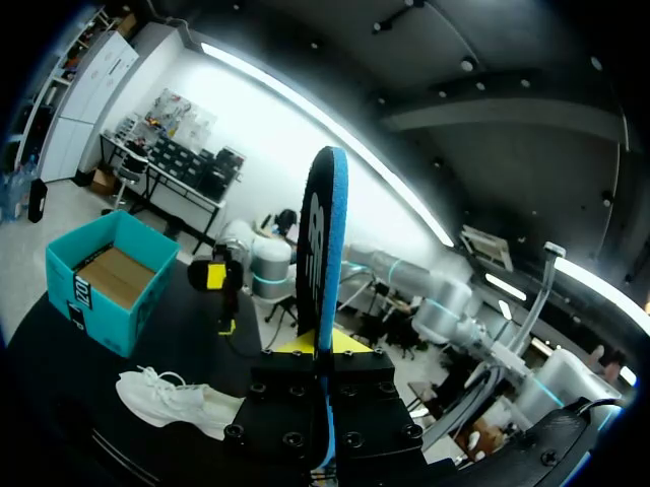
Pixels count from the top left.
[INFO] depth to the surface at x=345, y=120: 2.73 metres
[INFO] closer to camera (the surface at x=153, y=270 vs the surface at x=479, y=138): the surface at x=153, y=270
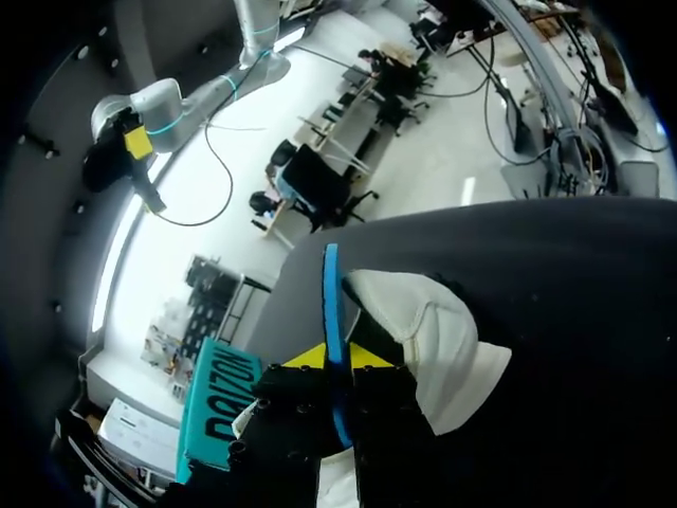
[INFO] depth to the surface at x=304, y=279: 0.54 metres
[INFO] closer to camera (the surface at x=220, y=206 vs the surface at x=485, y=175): the surface at x=485, y=175
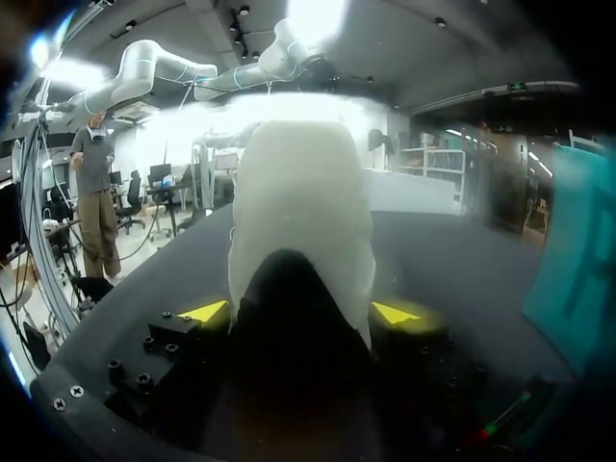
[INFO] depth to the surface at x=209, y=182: 2.06 metres
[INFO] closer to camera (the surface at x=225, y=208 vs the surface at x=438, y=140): the surface at x=225, y=208
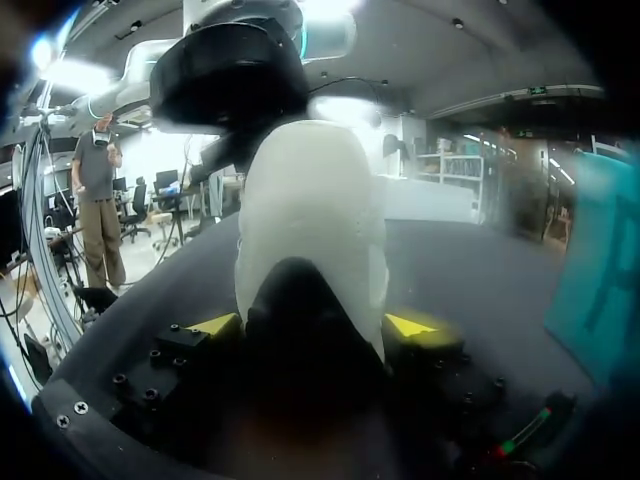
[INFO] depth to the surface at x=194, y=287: 0.18 metres
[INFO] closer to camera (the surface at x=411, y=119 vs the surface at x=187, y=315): the surface at x=187, y=315
